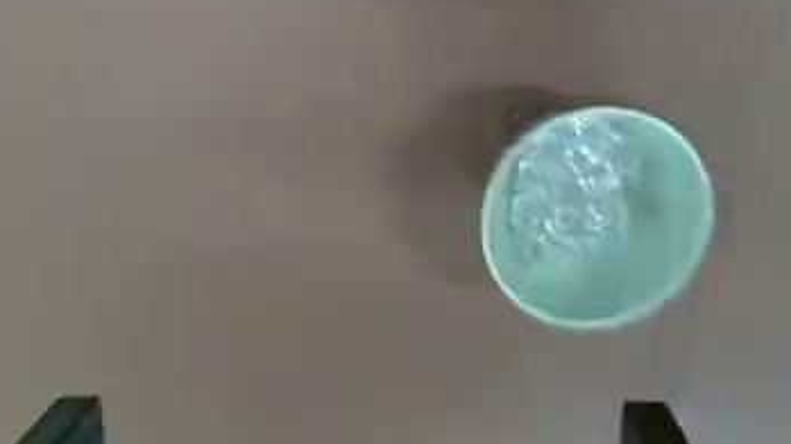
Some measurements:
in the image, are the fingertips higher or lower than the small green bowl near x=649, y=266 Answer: lower
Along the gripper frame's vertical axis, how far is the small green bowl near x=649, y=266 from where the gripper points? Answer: 0.067 m down
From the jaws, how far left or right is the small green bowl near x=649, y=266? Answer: 0.134 m right
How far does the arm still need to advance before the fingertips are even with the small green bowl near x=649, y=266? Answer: 0.331 m
